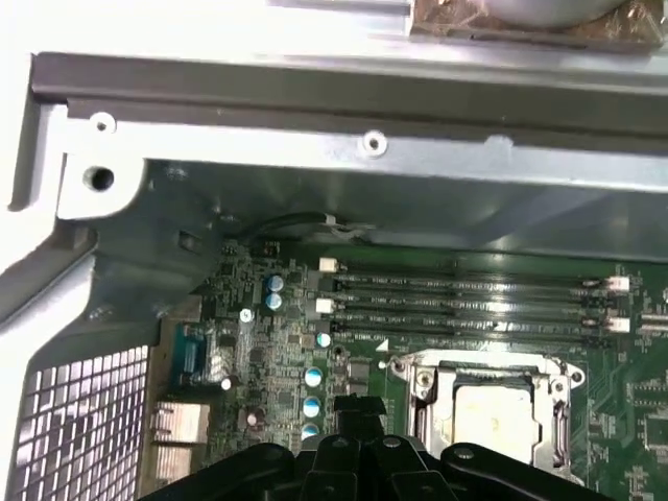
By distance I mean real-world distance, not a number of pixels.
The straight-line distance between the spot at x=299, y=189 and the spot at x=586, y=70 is 0.234 meters.
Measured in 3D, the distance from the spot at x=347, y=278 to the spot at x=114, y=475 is 0.134 meters.
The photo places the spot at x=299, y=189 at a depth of 0.143 meters.
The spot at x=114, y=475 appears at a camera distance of 0.158 meters.
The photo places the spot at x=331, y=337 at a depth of 0.221 meters.
